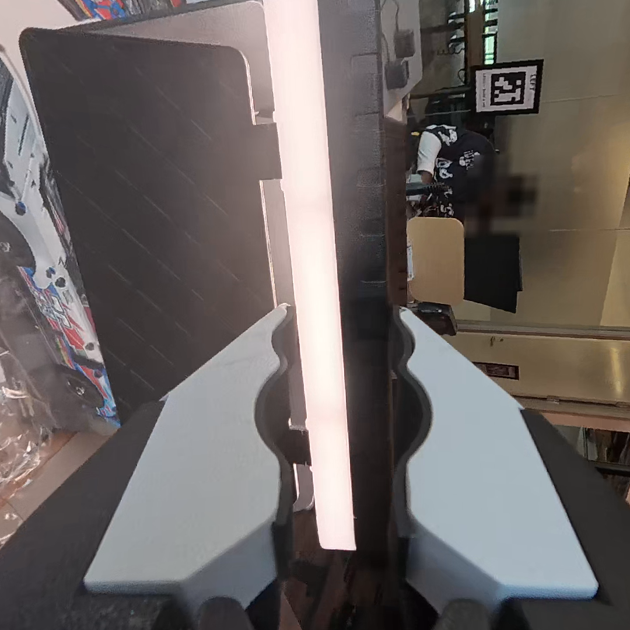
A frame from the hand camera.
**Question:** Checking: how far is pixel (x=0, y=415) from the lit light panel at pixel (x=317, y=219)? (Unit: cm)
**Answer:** Roughly 47.6 cm in a straight line.

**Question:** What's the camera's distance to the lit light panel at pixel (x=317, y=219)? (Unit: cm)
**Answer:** About 13.9 cm.

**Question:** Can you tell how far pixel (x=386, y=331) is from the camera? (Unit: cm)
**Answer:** It's 14.3 cm away.

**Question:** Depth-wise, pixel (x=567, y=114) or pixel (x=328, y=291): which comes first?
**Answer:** It's pixel (x=328, y=291).

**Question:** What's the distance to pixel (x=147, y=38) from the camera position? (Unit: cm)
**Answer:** Depth: 14.9 cm.

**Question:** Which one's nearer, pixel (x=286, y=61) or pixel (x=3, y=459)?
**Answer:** Going with pixel (x=286, y=61).

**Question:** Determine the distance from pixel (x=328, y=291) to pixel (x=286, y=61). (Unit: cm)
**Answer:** Somewhere around 6.2 cm.

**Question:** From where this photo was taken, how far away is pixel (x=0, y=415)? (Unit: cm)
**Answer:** That's 47.7 cm.

